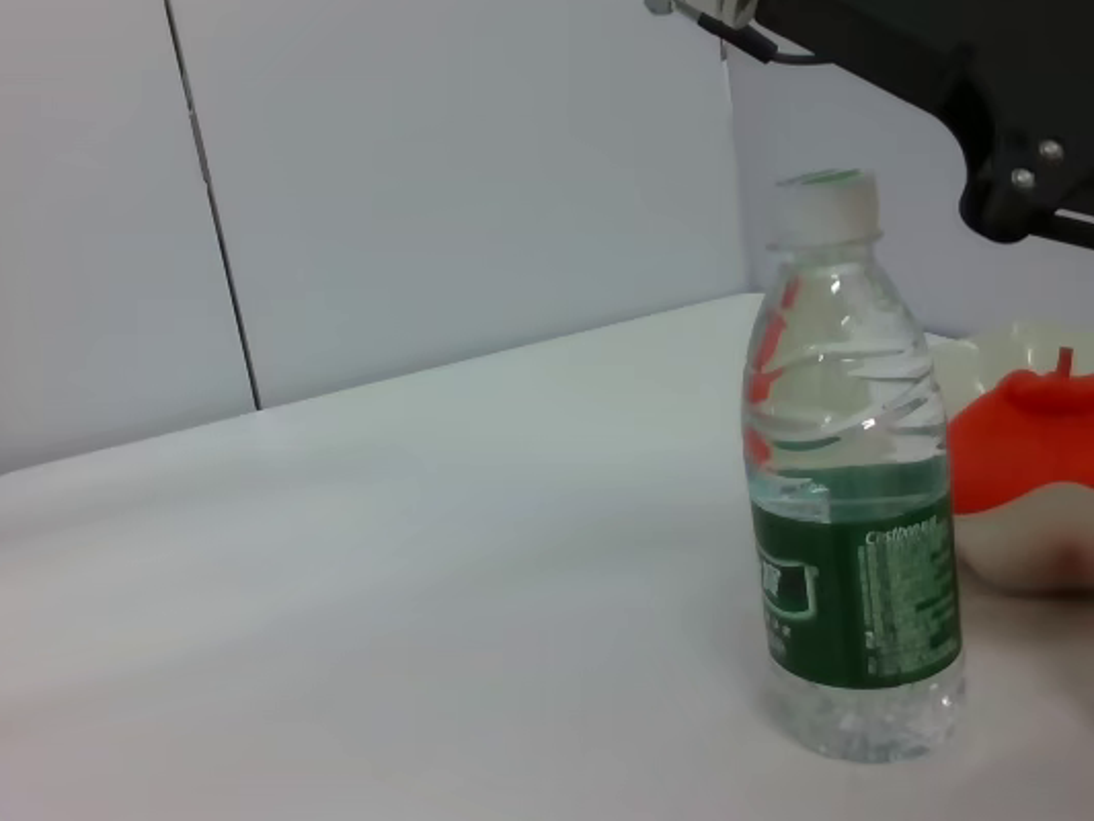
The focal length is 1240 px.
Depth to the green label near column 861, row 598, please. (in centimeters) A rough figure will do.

I'd say 37 centimeters.

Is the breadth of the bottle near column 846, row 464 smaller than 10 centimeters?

yes

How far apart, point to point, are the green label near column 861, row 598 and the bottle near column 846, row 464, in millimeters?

42 millimeters

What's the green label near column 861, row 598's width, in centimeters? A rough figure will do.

roughly 6 centimeters

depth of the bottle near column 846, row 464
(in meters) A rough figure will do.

Roughly 0.37 meters from the viewpoint.

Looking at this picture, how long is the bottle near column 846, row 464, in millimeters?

It's about 182 millimeters long.

